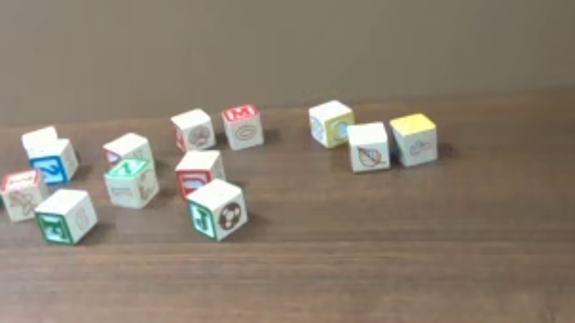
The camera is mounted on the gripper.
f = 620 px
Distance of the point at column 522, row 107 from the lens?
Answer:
22.6 inches
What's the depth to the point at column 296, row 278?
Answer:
15.8 inches
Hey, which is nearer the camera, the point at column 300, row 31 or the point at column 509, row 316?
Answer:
The point at column 509, row 316
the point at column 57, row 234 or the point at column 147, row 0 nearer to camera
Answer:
The point at column 57, row 234
